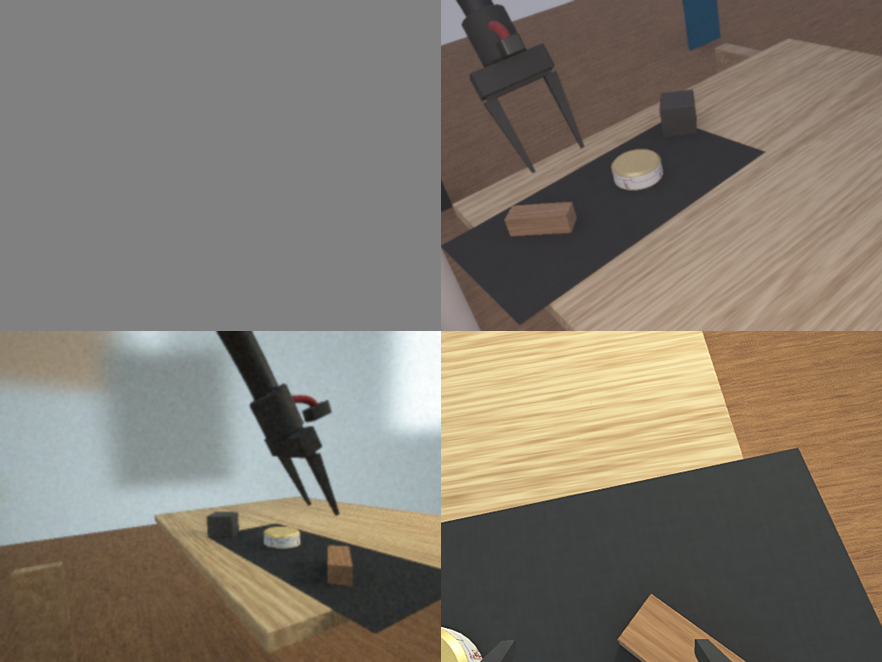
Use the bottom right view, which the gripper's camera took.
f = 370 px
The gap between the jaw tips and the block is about 8.2 cm.
